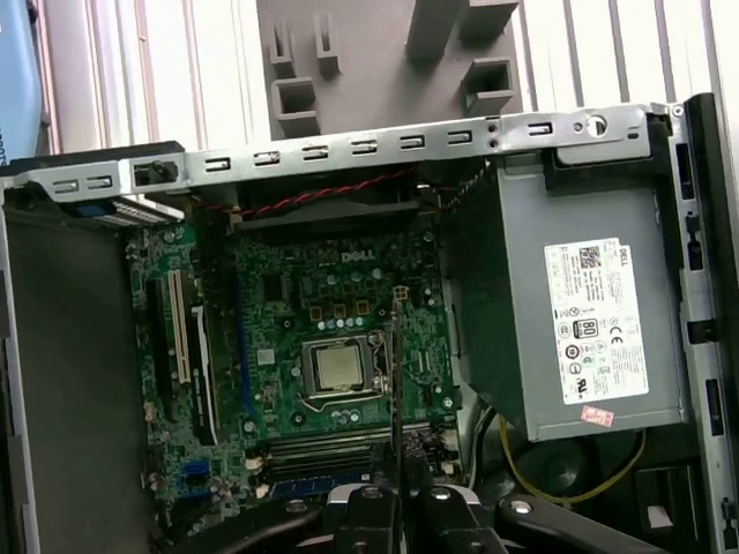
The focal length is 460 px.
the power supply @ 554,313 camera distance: 22.1 cm
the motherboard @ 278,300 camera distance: 35.9 cm
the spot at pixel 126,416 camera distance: 33.0 cm
